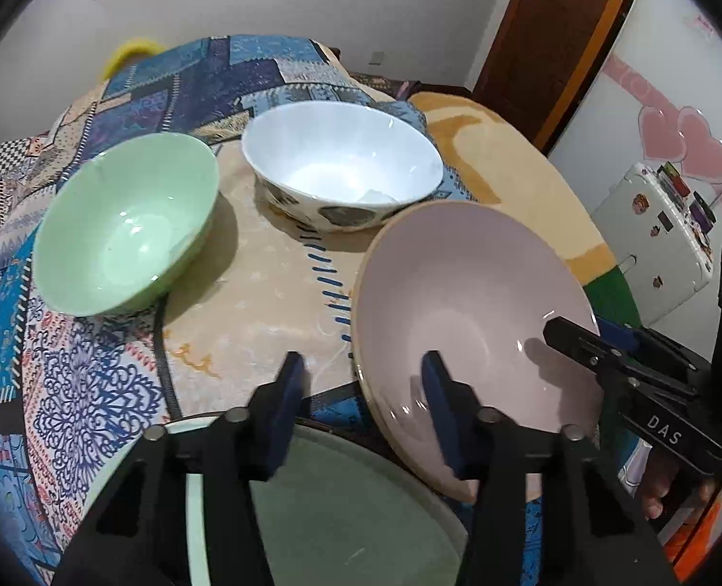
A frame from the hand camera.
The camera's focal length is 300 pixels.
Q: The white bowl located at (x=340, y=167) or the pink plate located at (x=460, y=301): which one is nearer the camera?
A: pink plate
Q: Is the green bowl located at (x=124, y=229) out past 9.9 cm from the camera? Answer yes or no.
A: yes
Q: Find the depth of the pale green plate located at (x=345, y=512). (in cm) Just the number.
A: 9.8
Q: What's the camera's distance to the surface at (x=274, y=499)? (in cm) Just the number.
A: 9.9
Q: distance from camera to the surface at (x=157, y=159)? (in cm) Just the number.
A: 15.2
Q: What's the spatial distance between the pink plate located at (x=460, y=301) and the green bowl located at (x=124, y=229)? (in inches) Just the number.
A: 9.2
